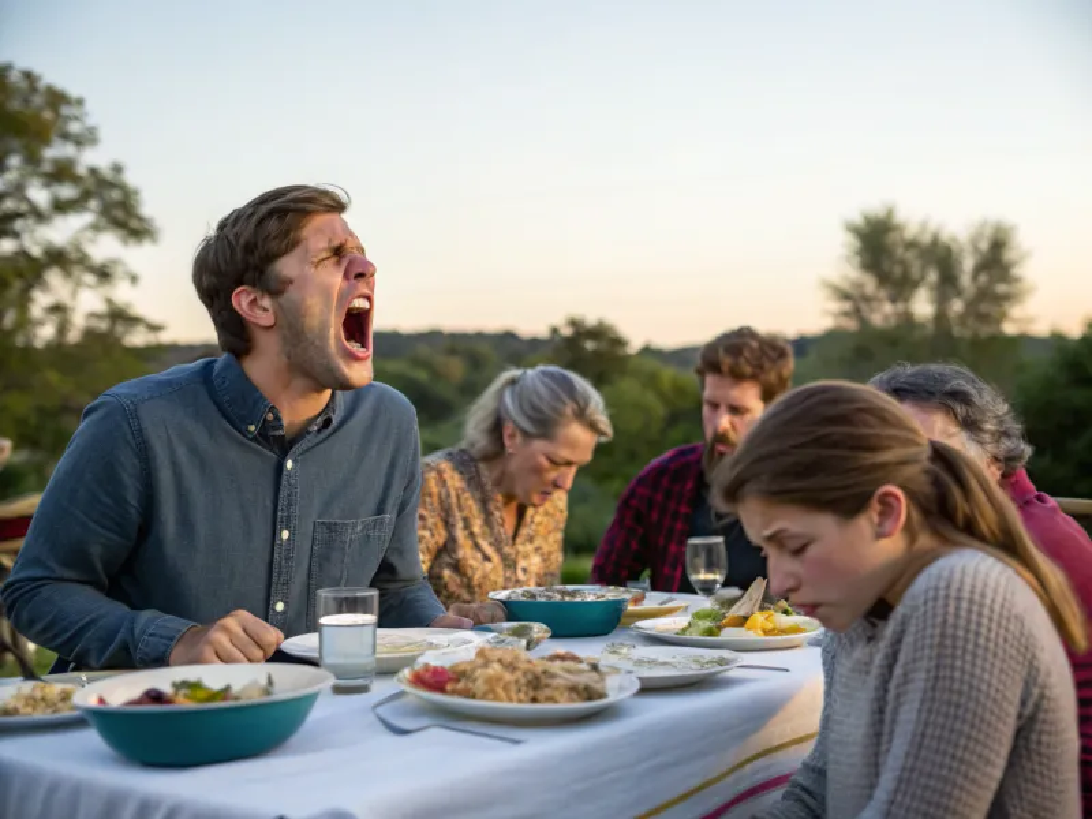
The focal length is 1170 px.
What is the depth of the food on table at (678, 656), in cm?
196.9
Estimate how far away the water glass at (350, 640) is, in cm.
181.5
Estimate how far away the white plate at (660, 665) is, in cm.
193.8
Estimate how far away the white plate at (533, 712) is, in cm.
158.8
